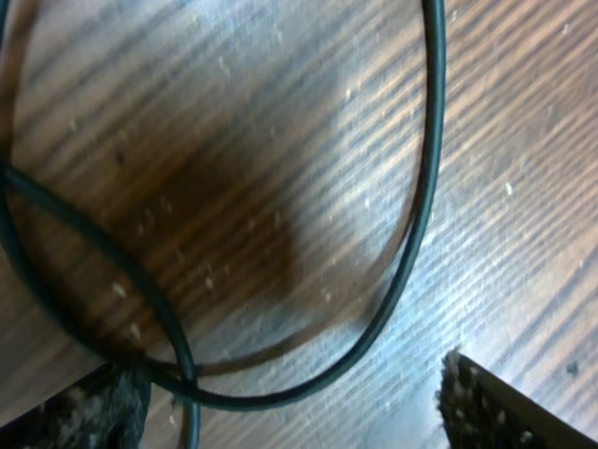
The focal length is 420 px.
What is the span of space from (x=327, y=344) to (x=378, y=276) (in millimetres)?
22

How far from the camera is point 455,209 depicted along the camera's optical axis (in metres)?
0.105

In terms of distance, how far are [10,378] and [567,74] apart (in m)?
0.149

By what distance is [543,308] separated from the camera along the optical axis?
120 mm

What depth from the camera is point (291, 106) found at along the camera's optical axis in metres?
0.089

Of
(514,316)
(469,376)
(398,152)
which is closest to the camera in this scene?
(469,376)

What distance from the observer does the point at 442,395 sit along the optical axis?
7.4 cm

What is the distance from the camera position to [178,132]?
85mm

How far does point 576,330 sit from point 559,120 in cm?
6.6

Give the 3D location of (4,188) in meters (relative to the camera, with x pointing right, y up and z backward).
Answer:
(-0.058, 0.007, -0.081)

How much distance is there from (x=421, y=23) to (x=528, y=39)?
2.8 centimetres

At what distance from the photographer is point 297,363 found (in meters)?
0.107

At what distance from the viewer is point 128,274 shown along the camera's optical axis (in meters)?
0.091

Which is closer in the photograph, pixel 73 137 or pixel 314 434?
pixel 73 137

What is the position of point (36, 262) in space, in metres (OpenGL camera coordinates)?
(-0.055, -0.008, -0.087)

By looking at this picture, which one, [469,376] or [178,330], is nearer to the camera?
[469,376]

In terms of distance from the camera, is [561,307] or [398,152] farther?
[561,307]

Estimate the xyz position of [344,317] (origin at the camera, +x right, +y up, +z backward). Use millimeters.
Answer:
(12, -24, -107)

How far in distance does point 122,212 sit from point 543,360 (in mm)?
127

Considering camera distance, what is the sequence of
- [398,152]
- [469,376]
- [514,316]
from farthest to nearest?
1. [514,316]
2. [398,152]
3. [469,376]

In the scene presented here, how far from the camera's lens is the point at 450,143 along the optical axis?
0.325ft

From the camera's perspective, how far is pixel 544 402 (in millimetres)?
132
